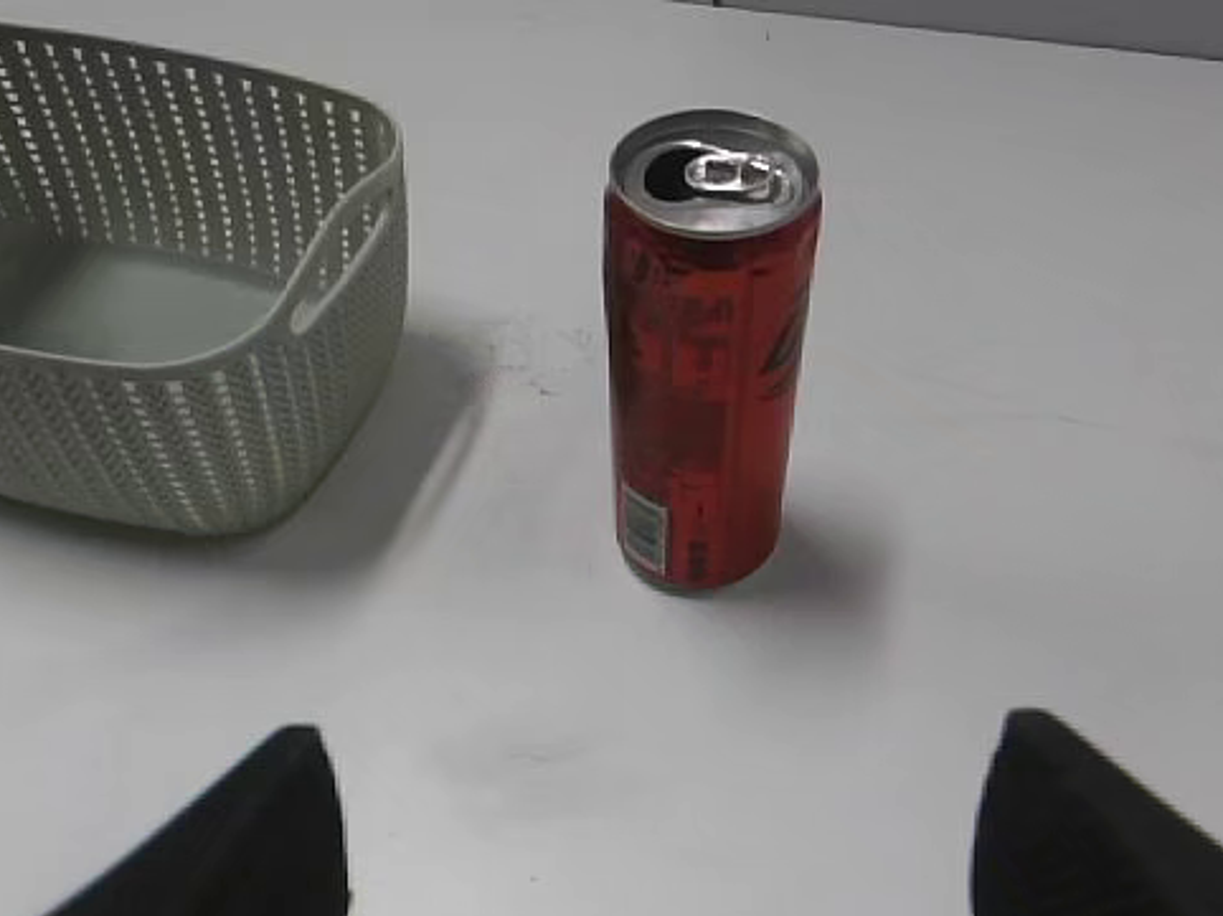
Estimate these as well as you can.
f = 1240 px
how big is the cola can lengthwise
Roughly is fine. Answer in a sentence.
I'd say 14 centimetres.
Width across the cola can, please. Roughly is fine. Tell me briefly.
Around 5 centimetres across.
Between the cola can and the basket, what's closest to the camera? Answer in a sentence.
The closer one is the cola can.
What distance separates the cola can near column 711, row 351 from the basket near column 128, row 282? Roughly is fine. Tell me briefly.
About 29 centimetres apart.
